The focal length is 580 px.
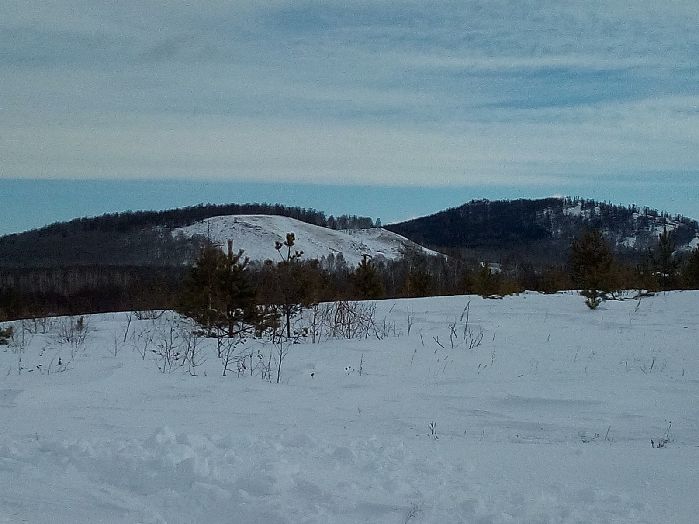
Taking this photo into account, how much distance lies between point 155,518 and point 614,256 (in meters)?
25.2

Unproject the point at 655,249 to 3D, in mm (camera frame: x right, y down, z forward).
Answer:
(20485, -803, 38844)

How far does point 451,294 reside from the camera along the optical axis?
36781mm

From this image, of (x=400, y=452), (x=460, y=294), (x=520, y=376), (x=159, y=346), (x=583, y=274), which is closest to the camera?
(x=400, y=452)

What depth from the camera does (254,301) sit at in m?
12.6

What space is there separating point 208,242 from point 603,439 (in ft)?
36.4

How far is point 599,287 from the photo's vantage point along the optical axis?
16.4m

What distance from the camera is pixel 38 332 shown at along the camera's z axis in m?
13.9

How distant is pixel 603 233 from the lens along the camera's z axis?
24.6 metres

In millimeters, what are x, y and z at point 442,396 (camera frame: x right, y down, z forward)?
(942, 1368, 5898)

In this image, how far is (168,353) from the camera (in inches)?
302

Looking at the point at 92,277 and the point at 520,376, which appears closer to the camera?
the point at 520,376

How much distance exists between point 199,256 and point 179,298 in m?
1.06

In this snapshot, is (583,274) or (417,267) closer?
(583,274)

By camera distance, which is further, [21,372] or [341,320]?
[341,320]

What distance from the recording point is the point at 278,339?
11.2m

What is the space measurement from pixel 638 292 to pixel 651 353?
47.7ft

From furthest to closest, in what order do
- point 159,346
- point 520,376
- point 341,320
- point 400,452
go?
point 341,320
point 159,346
point 520,376
point 400,452

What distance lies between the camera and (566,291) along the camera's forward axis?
30344 millimetres

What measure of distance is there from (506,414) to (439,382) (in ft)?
4.51

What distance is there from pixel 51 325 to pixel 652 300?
17558mm

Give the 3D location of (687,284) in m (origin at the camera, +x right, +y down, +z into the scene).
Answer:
(17.84, 1.16, 30.67)

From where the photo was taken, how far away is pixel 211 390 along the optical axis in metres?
6.16
